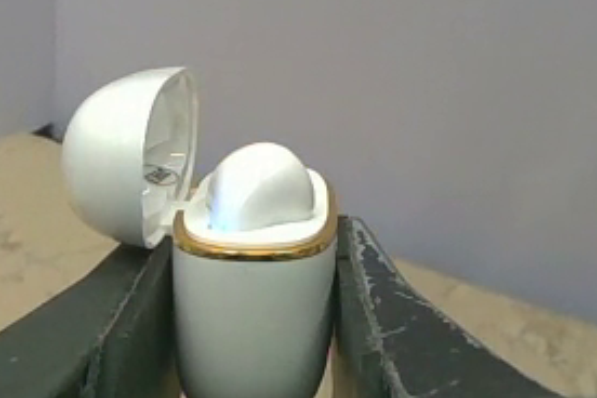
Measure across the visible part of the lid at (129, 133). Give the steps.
Real size ≈ 2.4 cm
Opposite edges: (122, 240), (133, 74)
Size in the image = √((133 - 122)² + (240 - 74)²) = 166 px
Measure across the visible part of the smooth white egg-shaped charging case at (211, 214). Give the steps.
Real size ≈ 5.1 cm
Opposite edges: (130, 76), (316, 391)
Size in the image = √((316 - 130)² + (391 - 76)²) = 366 px
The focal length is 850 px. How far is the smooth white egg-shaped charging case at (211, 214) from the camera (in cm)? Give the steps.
Depth = focal length · real size / size in the image = 850 · 5.1 / 366 = 11.8 cm
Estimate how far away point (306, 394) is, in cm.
11.5
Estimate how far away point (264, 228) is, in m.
0.112
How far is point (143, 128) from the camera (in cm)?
11.1
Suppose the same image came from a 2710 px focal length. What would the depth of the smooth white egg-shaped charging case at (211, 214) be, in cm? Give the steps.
Depth = focal length · real size / size in the image = 2710 · 5.1 / 366 = 37.8 cm
